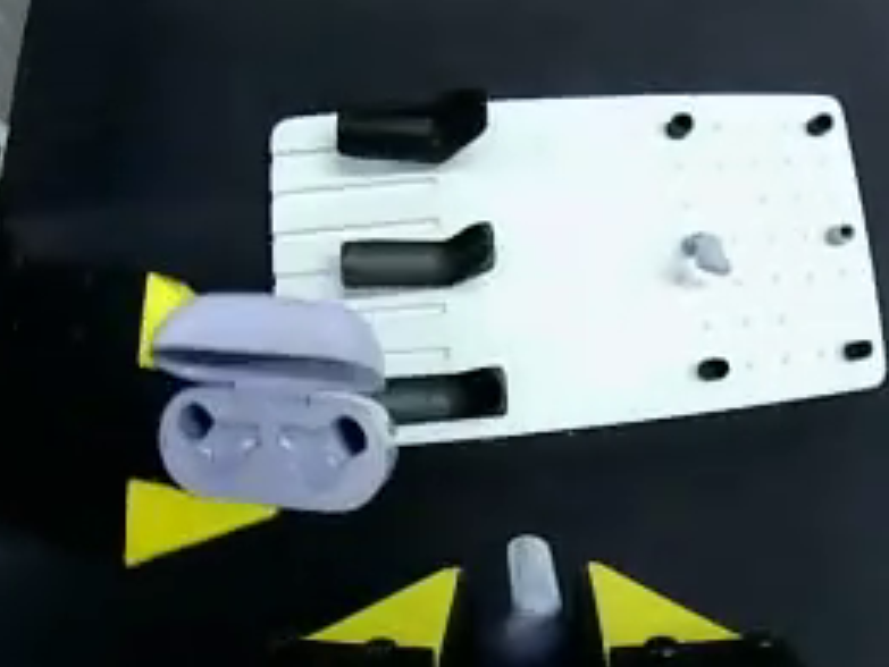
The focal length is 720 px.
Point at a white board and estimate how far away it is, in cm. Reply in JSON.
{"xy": [594, 314], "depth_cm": 33.0}
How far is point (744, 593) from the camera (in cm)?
32.4
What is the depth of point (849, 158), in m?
0.358
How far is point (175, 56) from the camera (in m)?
0.324
